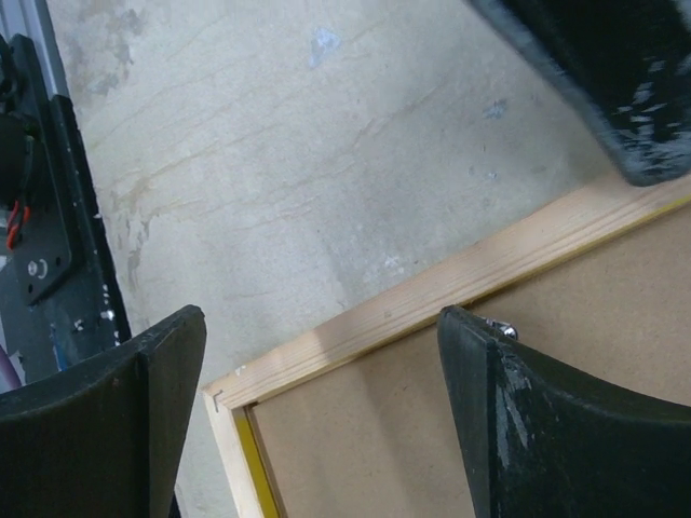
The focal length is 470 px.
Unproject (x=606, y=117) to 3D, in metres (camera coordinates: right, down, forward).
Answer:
(0.055, -0.030, 0.101)

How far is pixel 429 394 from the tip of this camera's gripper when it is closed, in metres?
0.048

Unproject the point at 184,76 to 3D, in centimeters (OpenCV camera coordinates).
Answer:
(-8.9, -10.1, 25.5)

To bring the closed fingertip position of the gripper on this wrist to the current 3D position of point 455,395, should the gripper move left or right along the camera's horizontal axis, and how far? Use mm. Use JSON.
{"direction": "right", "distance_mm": 39}

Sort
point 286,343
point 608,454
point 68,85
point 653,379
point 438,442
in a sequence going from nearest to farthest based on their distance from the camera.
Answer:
point 608,454
point 653,379
point 438,442
point 286,343
point 68,85

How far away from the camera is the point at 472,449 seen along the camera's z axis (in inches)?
4.64

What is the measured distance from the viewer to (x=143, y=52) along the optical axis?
0.908 ft

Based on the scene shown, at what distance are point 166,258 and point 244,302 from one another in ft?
0.208

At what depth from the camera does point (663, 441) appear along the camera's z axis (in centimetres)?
5.2

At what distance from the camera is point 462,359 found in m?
0.127

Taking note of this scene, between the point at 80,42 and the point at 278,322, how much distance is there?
25.8 cm

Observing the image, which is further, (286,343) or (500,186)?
(286,343)

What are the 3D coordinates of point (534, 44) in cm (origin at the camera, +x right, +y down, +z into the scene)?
(3.6, -4.0, 9.0)

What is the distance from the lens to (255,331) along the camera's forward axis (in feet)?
0.714

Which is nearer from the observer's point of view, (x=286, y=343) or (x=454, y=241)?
(x=454, y=241)

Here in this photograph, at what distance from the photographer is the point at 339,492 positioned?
0.179m

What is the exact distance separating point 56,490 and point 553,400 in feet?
0.256

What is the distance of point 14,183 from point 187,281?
0.166 meters

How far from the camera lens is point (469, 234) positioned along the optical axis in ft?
0.549

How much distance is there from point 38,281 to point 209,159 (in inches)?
6.50

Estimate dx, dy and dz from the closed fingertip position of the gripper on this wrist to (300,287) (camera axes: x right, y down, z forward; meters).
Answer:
(-0.012, -0.005, 0.056)

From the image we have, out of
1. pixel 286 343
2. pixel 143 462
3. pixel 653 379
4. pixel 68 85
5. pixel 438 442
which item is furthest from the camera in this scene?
pixel 68 85

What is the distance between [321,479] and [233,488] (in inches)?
1.64

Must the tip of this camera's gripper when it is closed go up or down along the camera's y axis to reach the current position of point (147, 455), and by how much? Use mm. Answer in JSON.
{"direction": "down", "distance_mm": 25}

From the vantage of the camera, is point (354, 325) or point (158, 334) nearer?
point (158, 334)

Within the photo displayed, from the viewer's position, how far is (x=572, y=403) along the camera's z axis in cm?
7.4

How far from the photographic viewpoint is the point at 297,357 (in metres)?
0.188
